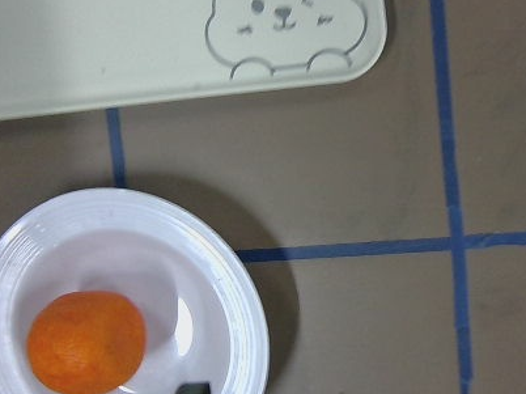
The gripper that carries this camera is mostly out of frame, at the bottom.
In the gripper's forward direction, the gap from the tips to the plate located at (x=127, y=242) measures 11.2 inches.
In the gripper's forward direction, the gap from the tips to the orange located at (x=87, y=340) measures 9.3 inches.
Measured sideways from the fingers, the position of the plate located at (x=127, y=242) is 6.9 inches left.
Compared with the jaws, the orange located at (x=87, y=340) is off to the left.
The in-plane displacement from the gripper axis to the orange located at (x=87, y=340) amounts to 7.4 inches left and 3.2 inches down.
